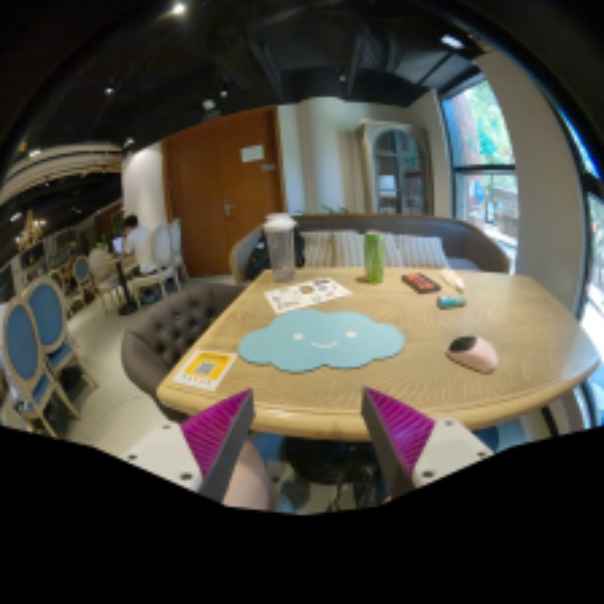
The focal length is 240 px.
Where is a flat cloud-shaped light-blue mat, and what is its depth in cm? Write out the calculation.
Location: (322, 341)
Endpoints: (241, 341), (403, 341)
Apparent size = 403 - 241 = 162 px
Real size ≈ 32.2 cm
Depth = focal length · real size / apparent size = 240 · 32.2 / 162 = 47.7 cm
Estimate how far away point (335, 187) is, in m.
2.78
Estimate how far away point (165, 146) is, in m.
2.62
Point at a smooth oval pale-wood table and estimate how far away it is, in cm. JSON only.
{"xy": [405, 378], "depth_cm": 33.0}
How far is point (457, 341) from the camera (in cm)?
36.3
